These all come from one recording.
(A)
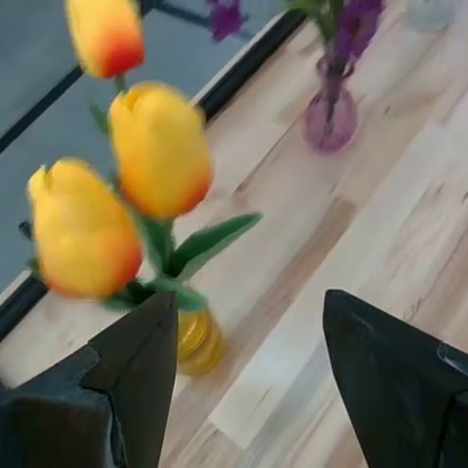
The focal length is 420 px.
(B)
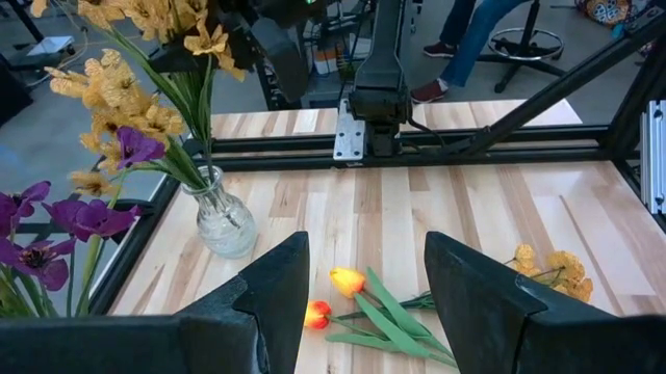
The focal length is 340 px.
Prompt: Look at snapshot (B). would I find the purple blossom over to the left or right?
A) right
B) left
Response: B)

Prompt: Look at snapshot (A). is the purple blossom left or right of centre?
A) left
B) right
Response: B)

